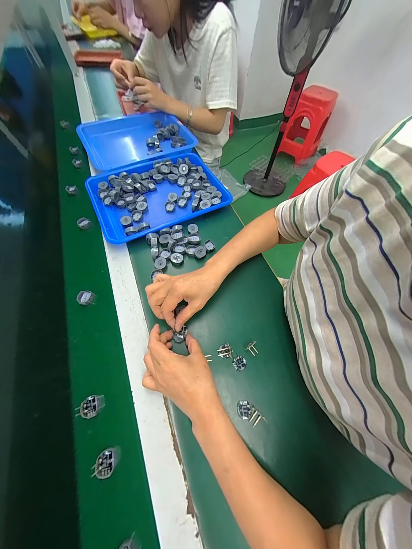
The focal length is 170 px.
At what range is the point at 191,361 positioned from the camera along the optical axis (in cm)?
26.3

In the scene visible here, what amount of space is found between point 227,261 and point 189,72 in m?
0.740

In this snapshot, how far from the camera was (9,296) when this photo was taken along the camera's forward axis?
2.342 ft

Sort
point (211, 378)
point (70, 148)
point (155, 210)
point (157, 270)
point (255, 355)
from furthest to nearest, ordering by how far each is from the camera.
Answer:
point (70, 148) → point (155, 210) → point (157, 270) → point (255, 355) → point (211, 378)

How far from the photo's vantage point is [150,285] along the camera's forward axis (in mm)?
309

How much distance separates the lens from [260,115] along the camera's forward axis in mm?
2016

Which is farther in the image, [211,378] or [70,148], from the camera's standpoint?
[70,148]

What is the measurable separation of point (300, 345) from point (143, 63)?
3.744 feet

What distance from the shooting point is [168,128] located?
588mm

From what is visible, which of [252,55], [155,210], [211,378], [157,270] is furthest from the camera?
[252,55]

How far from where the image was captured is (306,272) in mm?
288

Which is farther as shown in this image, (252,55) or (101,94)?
(252,55)

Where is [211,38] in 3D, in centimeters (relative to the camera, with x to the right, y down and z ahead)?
(1.6, -72.6, 53.7)

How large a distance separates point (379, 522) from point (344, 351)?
0.141 meters

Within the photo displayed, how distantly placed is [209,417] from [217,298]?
196 millimetres

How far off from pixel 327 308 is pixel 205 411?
21.8 centimetres

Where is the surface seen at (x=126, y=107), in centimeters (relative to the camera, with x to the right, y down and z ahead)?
(-33.0, -69.5, 72.4)

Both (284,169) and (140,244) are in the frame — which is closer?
(140,244)

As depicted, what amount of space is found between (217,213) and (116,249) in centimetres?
26.5

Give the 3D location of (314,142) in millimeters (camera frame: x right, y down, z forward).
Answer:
(1040, -1263, 1668)

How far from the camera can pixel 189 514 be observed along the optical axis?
0.232m

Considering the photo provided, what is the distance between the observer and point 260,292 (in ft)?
1.225

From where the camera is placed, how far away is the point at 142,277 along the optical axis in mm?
381
